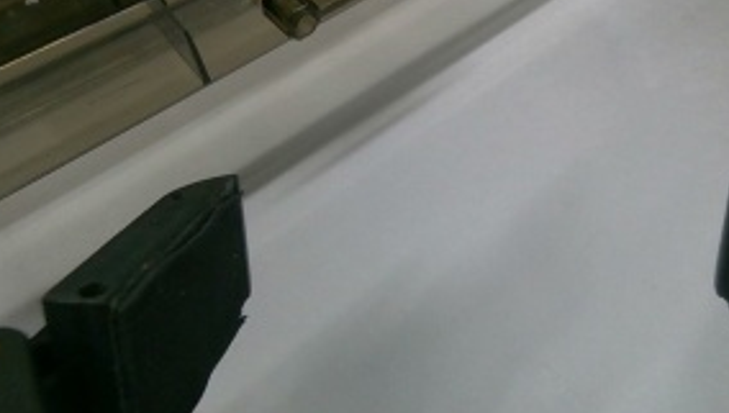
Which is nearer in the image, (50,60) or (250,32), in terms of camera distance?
(50,60)

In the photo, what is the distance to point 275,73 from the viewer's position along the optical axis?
187mm

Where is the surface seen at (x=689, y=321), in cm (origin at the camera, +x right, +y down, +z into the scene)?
(8.0, 2.9, 13.2)

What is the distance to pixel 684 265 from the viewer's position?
0.139 meters

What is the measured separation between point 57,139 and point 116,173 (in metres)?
0.045

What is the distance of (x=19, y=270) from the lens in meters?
0.158

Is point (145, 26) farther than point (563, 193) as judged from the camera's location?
No

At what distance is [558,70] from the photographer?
0.177 meters

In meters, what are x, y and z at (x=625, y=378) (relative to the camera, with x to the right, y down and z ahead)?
(0.061, 0.040, 0.127)

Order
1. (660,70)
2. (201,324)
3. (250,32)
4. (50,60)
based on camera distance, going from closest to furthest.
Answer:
(201,324) < (50,60) < (250,32) < (660,70)

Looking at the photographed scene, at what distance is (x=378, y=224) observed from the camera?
15.5cm

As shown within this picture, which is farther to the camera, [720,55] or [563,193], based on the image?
[720,55]

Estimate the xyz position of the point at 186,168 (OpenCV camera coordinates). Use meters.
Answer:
(-0.052, -0.012, 0.170)

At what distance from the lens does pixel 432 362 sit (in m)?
0.134

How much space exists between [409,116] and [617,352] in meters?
0.089

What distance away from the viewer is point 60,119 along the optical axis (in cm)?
12.4

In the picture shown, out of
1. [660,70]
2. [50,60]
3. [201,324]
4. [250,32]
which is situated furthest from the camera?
[660,70]

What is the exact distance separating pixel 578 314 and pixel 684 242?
0.122ft

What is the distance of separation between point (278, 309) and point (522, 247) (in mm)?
65

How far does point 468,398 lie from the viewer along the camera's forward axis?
12.9cm

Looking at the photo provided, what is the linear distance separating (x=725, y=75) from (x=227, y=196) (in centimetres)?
16.9

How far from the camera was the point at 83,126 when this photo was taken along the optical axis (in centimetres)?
12.9

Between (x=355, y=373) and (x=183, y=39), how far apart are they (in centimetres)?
8.7
